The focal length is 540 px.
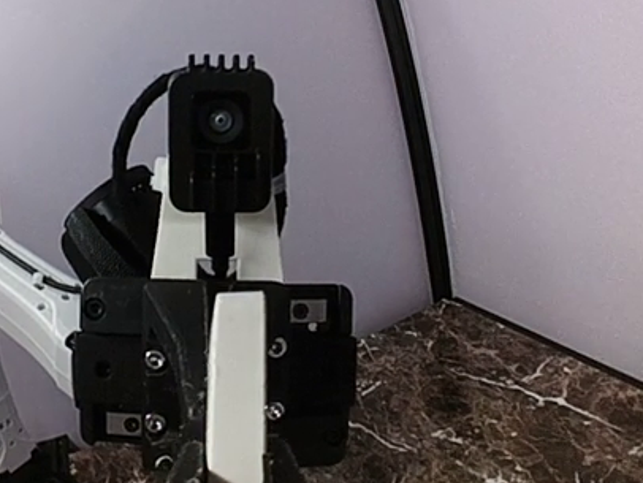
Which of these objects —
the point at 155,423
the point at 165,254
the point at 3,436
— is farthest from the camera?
the point at 3,436

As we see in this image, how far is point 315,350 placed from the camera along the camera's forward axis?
7.86 inches

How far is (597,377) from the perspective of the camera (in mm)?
676

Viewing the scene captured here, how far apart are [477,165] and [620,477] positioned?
52.0 cm

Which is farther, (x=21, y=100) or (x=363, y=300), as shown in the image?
(x=363, y=300)

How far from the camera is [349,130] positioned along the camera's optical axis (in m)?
0.896

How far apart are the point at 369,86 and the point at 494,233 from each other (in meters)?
0.324

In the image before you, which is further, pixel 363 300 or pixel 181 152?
pixel 363 300

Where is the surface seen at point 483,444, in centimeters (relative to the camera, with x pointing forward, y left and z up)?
(62.5, -20.5, -24.9)

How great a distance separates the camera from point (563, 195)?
71.3cm

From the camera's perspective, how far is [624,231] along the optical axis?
2.079 feet

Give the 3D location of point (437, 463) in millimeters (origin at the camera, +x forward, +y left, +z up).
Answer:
(616, -147, -267)

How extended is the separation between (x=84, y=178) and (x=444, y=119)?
1.914 ft

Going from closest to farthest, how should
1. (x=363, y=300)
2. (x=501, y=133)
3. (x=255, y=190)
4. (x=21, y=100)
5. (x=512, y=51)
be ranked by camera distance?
1. (x=255, y=190)
2. (x=21, y=100)
3. (x=512, y=51)
4. (x=501, y=133)
5. (x=363, y=300)

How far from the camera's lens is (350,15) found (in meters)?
0.854

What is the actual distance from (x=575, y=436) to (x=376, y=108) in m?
0.606

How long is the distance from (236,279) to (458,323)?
759mm

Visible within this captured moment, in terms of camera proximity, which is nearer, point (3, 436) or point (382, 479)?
point (3, 436)

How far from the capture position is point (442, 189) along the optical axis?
0.967 metres

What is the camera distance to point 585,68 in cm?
60.2

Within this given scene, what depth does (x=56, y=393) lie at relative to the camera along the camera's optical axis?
76.2 cm

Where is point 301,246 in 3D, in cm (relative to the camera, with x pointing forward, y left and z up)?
(89.6, 3.3, -0.8)

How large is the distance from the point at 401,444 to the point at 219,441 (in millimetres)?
626
